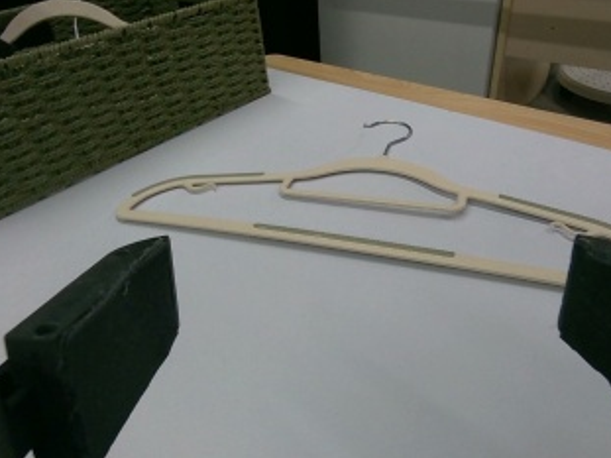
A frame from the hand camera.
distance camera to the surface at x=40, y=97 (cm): 37.9
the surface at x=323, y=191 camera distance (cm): 36.0
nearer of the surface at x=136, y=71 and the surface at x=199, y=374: surface at x=199, y=374
